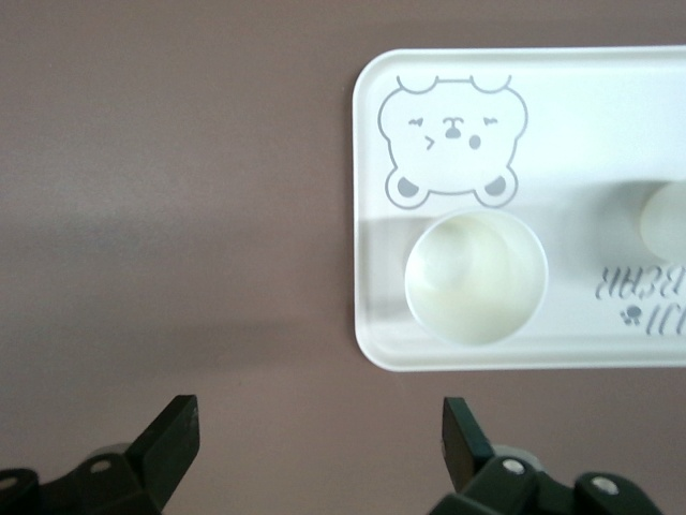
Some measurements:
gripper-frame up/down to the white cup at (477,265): 47 millimetres up
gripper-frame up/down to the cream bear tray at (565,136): 139 millimetres up
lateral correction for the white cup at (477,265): right
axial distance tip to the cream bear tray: 139 millimetres
